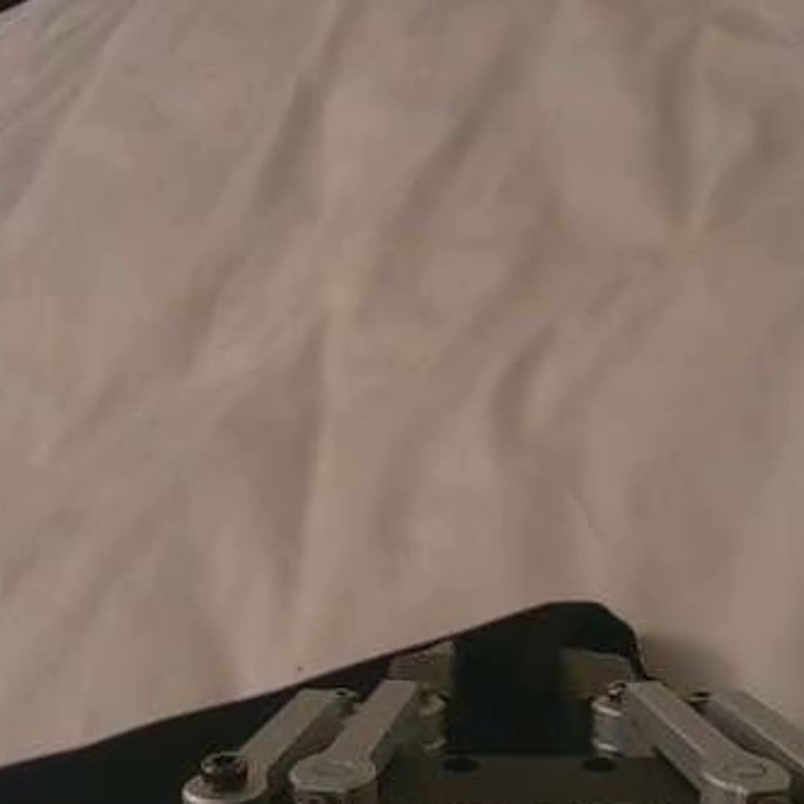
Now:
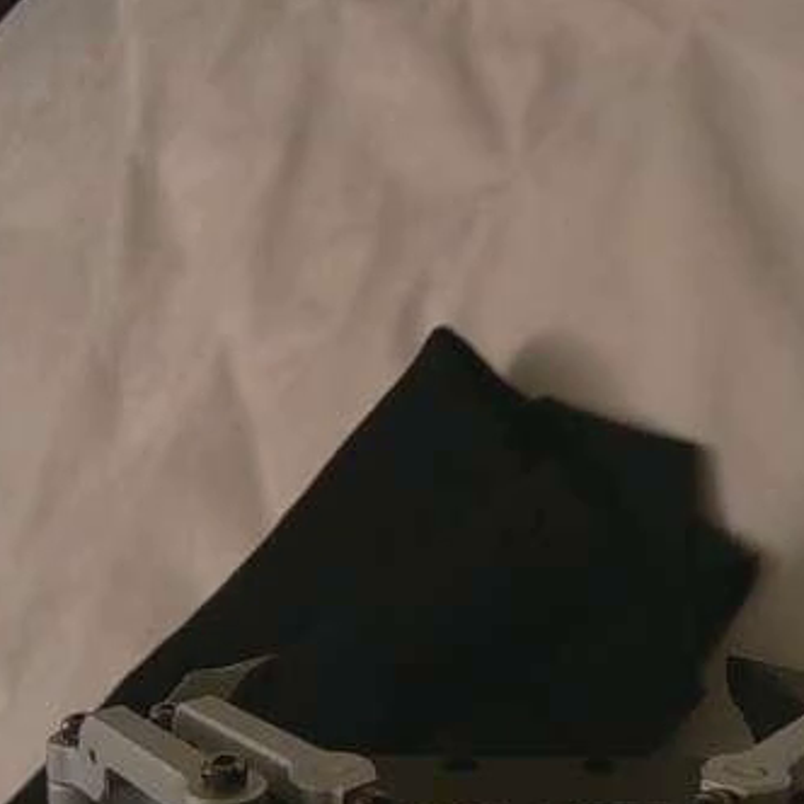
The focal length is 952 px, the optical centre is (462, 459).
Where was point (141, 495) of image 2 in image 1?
[190, 445]
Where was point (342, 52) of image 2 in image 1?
[549, 44]
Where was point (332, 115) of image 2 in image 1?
[516, 109]
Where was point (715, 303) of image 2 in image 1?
out of view
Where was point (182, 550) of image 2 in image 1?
[208, 526]
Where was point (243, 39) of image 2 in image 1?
out of view
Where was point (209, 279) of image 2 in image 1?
[334, 240]
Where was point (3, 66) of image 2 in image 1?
out of view
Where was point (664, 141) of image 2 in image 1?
out of view
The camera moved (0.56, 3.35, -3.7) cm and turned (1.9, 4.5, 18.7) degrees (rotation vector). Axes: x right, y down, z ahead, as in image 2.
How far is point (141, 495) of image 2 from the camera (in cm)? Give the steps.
Match in image 1: (190, 445)
Lens distortion: small
Without the rotation = (190, 445) rotated by (-1.9, -4.5, -18.7) degrees = (123, 579)
Shift in y = 579 - 495 = 84 px
Pixels from centre = 579 - 459 = 120 px
Depth = (focal length * move down - pixels from centre * move ahead) / shift = (952 * 3.35 - 120 * (-3.7)) / 84 = (3189.2 - (-444)) / 84 = 3633.2 / 84 = 43.3 cm
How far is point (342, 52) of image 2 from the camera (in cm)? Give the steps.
Match in image 1: (549, 44)
Lens distortion: small
Without the rotation = (549, 44) rotated by (-1.9, -4.5, -18.7) degrees = (344, 86)
Shift in y = 86 - 52 = 34 px
Pixels from centre = 86 - 459 = -373 px
Depth = (focal length * move down - pixels from centre * move ahead) / shift = (952 * 3.35 - (-373) * (-3.7)) / 34 = (3189.2 - 1380.1) / 34 = 1809.1 / 34 = 53.2 cm
